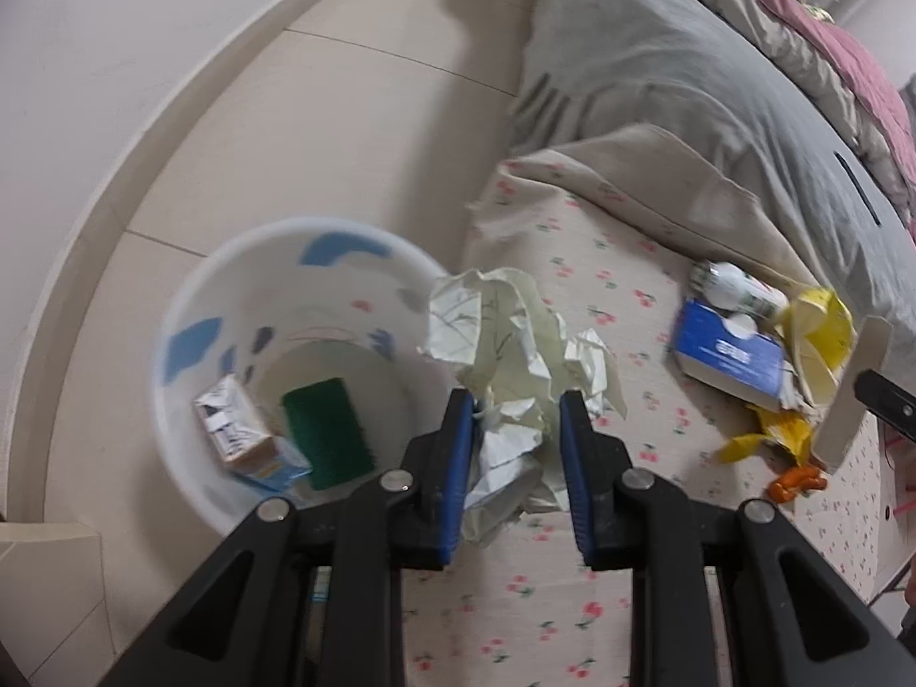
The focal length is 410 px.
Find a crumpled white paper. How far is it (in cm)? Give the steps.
Pixel: (511, 350)
Opposite edges: (501, 267), (552, 512)
Apparent size = sqrt((552 - 501)^2 + (512 - 267)^2) = 250 px
Physical size ≈ 8.0 cm
Distance from the camera = focal length * physical size / apparent size = 410 * 8.0 / 250 = 13.1 cm
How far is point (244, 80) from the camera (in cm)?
56.8
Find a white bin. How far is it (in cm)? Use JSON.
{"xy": [199, 283], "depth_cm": 16.8}
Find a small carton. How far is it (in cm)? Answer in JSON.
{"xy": [232, 436], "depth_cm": 17.7}
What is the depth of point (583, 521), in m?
0.071
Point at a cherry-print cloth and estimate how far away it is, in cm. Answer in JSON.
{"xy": [532, 609], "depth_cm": 16.4}
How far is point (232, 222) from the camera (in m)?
0.474
